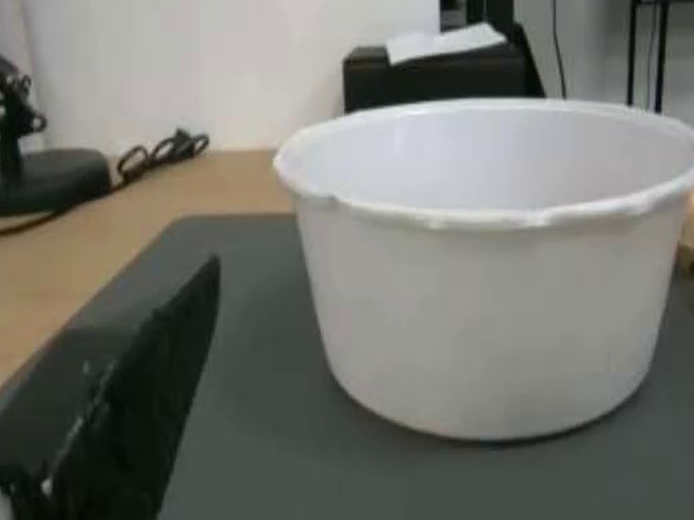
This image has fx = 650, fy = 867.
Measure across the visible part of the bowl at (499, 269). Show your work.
Physical size ≈ 17.6 cm
Edge pixels: (306, 269), (673, 269)
Size in the image = 673 - 306 = 367 px
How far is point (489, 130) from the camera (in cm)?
44.5
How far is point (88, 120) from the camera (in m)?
0.840
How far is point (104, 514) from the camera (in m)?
0.088
